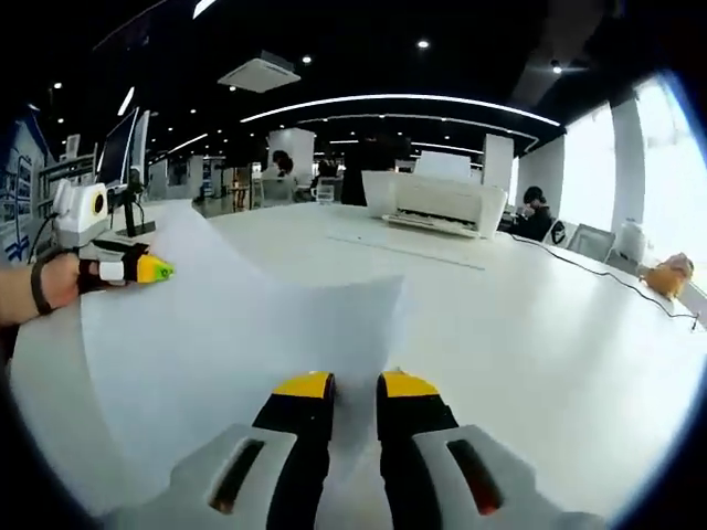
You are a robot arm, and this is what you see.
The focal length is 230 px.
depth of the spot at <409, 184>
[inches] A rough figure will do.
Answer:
about 25 in
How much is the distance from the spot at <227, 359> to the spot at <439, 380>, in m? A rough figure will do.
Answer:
about 0.13 m
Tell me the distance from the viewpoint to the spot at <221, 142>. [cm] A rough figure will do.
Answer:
about 446 cm
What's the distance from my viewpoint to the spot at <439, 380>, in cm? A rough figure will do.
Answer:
about 12 cm
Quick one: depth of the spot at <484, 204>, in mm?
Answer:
about 550 mm
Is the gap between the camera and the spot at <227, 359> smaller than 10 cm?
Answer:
no
